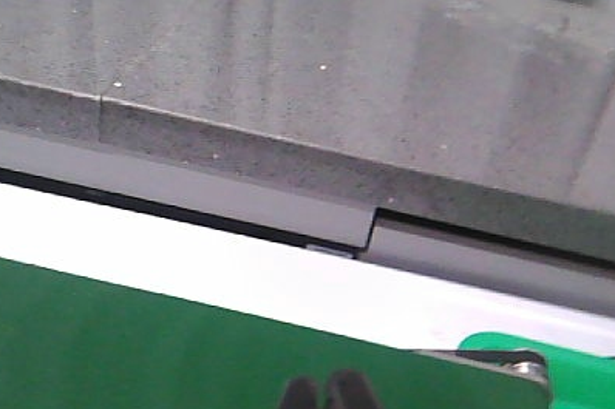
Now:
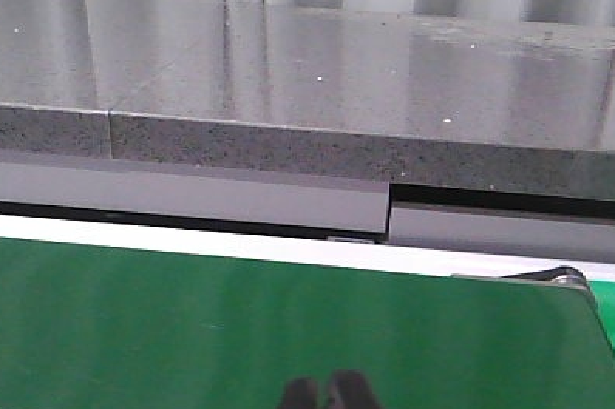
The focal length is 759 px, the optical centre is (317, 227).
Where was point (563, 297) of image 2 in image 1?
[521, 389]
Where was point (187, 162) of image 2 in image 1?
[175, 158]
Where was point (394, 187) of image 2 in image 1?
[380, 210]
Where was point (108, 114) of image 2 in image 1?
[100, 100]
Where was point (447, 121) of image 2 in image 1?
[443, 147]
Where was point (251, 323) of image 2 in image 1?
[213, 394]
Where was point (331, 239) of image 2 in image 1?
[309, 248]
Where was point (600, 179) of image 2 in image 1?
[582, 234]
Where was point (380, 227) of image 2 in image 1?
[361, 242]
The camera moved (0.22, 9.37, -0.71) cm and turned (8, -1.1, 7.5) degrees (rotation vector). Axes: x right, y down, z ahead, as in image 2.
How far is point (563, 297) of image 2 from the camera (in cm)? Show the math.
In image 1: (521, 389)
Lens distortion: small
With the camera's turn undone = (521, 389) rotated by (-8, 1.1, -7.5) degrees = (572, 474)
Shift in y = 474 − 297 = 177 px
Pixels from centre = 474 − 227 = 247 px
Depth = (focal length × move down − pixels from centre × move ahead) / shift = (759 × 9.37 − 247 × (-0.71)) / 177 = (7111.83 − (-175.37)) / 177 = 7287.2 / 177 = 41.2 cm
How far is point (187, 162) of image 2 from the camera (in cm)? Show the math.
In image 1: (175, 158)
Lens distortion: small
With the camera's turn undone = (175, 158) rotated by (-8, 1.1, -7.5) degrees = (189, 282)
Shift in y = 282 − 162 = 120 px
Pixels from centre = 282 − 227 = 55 px
Depth = (focal length × move down − pixels from centre × move ahead) / shift = (759 × 9.37 − 55 × (-0.71)) / 120 = (7111.83 − (-39.05)) / 120 = 7150.88 / 120 = 59.6 cm
